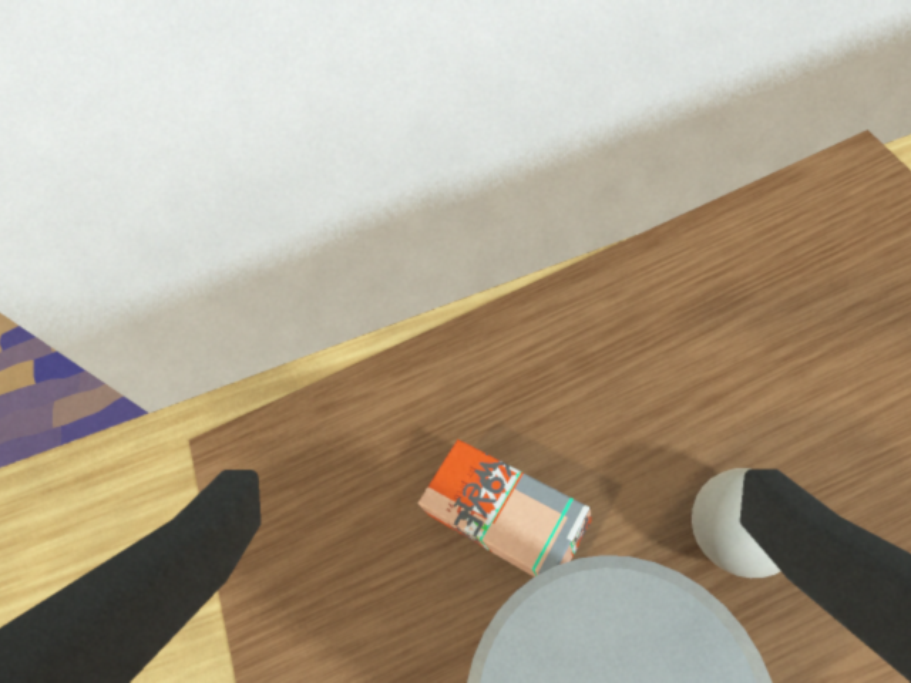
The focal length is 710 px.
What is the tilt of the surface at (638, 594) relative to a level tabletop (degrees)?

0°

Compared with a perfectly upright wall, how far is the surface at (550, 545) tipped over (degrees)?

90°

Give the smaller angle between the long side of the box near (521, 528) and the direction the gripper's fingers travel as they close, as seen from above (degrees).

32°

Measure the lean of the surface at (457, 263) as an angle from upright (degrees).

0°

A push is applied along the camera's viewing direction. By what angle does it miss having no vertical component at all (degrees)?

58°

